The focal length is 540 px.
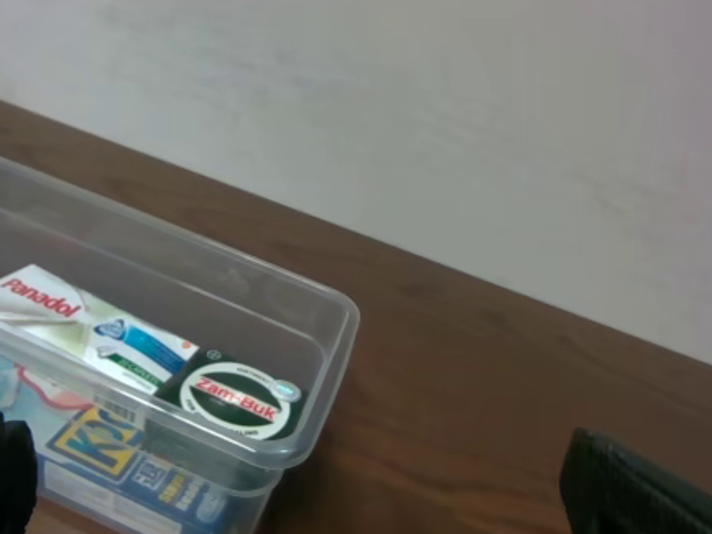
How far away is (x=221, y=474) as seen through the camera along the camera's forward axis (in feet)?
0.748

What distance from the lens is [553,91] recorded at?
52.9 cm

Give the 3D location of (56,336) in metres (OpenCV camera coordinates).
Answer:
(-0.162, 0.037, 0.271)

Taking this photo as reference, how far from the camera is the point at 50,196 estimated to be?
1.031 feet

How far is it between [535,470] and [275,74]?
44.7 centimetres

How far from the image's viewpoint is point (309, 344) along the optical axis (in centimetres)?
32.1

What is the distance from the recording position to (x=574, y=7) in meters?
0.499

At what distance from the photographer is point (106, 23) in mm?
582

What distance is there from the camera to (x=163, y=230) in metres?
0.316

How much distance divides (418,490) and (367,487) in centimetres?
3.4

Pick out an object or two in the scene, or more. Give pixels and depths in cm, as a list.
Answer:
- tin (240,396): 27.9 cm
- container (319,336): 31.6 cm
- pale wall (518,128): 54.8 cm

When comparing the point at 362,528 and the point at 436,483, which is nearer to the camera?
the point at 362,528

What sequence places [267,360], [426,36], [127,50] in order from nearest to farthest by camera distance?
1. [267,360]
2. [426,36]
3. [127,50]

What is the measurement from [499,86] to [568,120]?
74mm

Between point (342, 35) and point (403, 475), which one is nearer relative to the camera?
point (403, 475)

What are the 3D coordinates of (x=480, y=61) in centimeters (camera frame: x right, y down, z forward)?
(11.8, -19.7, 52.9)

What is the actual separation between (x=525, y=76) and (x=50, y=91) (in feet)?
1.821

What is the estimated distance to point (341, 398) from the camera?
38.3 cm
